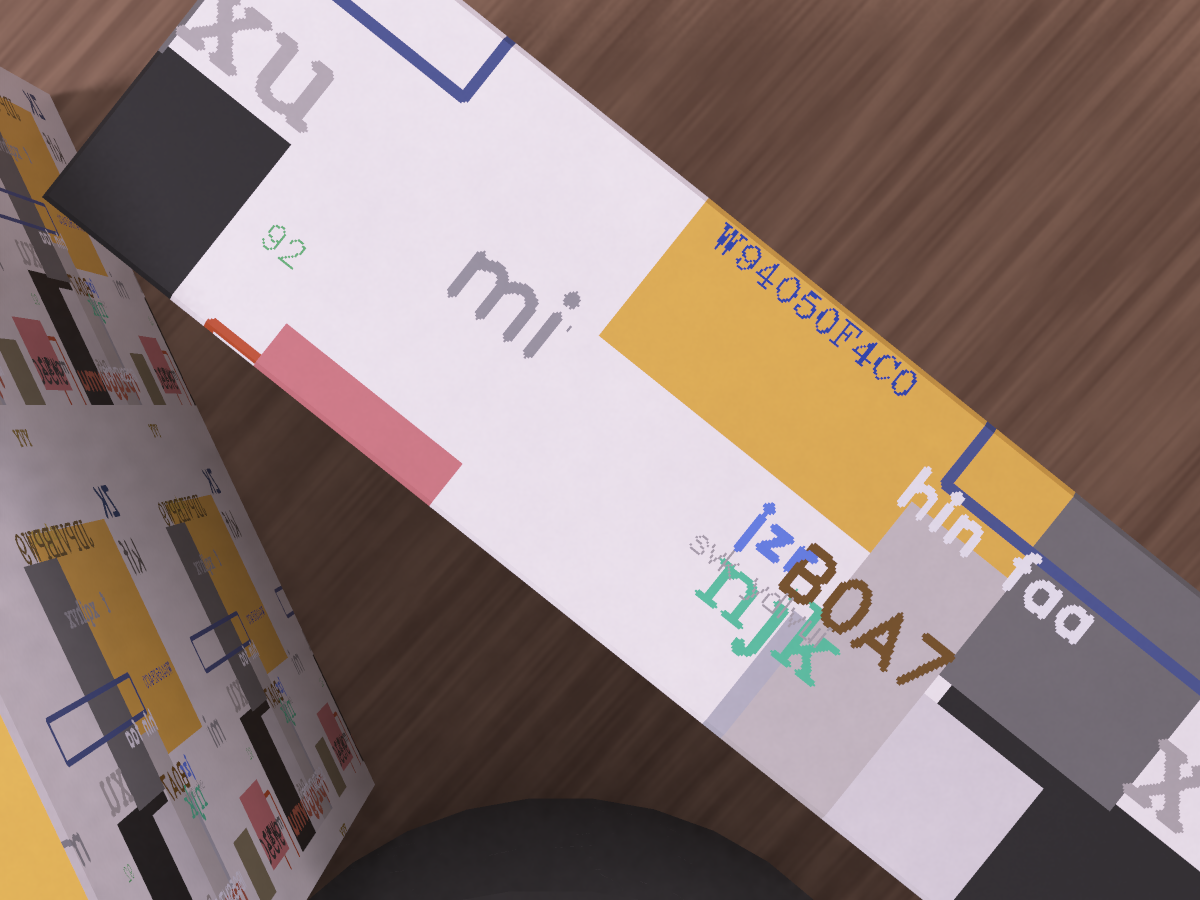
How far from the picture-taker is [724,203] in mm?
439

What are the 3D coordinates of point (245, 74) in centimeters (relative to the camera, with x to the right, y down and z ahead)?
(-5.1, -5.4, 27.8)

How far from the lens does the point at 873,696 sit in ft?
0.92

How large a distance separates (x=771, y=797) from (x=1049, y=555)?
177mm

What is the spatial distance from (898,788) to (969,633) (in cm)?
2.5

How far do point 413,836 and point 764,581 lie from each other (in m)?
0.18

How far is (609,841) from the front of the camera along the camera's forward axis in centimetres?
39.6

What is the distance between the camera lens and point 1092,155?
17.29 inches

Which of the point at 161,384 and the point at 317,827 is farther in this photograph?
the point at 161,384

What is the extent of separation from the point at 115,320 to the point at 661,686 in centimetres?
17.2

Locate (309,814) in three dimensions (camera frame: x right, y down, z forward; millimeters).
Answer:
(-55, 69, 369)

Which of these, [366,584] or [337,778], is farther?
[366,584]

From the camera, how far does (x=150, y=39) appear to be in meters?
0.44

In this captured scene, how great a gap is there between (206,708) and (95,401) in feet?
0.20

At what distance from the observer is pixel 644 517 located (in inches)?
10.99

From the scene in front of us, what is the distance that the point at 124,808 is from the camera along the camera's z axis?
0.27 metres

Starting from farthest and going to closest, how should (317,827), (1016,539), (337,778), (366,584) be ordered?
1. (366,584)
2. (337,778)
3. (317,827)
4. (1016,539)

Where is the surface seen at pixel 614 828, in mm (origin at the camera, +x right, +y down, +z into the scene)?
(3, 80, 411)

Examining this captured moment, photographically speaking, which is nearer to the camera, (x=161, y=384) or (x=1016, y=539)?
(x=1016, y=539)

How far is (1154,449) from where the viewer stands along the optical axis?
1.446 ft

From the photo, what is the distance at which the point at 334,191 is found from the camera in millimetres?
278

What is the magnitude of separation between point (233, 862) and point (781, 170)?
0.686 ft

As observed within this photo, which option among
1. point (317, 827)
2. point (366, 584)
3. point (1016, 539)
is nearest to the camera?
point (1016, 539)
